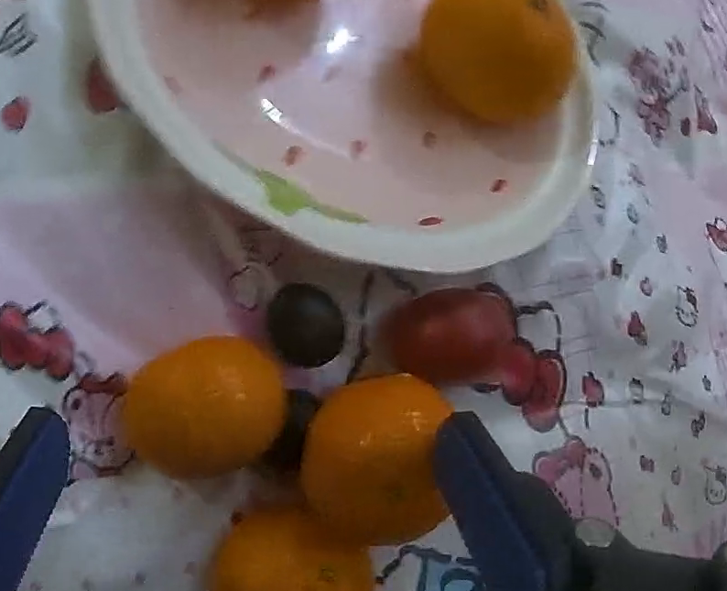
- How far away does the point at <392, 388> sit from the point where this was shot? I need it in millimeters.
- Its depth is about 138 mm.
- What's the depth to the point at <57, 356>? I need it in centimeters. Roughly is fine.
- The depth is 14 cm.
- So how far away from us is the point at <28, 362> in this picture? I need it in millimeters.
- Its depth is about 131 mm.
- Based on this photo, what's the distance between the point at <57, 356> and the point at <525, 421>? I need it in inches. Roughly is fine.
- Close to 6 in.
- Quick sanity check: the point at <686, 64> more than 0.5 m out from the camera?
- no
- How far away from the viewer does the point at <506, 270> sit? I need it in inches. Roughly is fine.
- Around 8 in.
